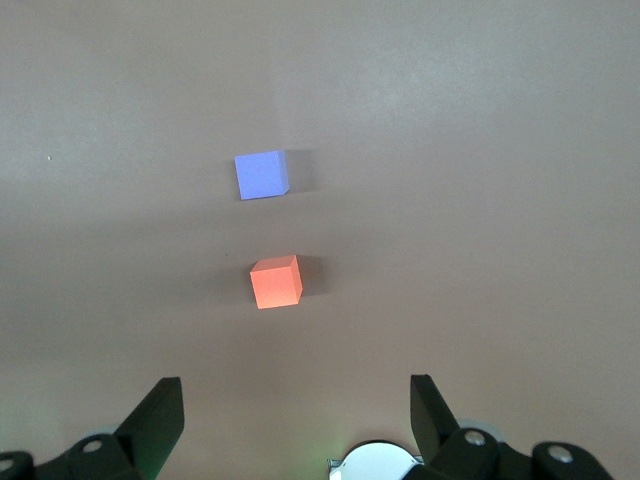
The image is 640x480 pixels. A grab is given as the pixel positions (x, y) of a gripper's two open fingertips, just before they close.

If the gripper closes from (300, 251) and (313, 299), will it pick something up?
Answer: No

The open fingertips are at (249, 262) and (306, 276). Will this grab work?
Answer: Yes

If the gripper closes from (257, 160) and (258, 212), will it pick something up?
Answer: No

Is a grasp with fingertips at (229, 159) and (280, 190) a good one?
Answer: No

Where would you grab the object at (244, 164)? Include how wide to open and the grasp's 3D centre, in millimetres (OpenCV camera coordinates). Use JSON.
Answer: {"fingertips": [[235, 179], [293, 165]], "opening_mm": 88, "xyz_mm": [-84, -99, 557]}

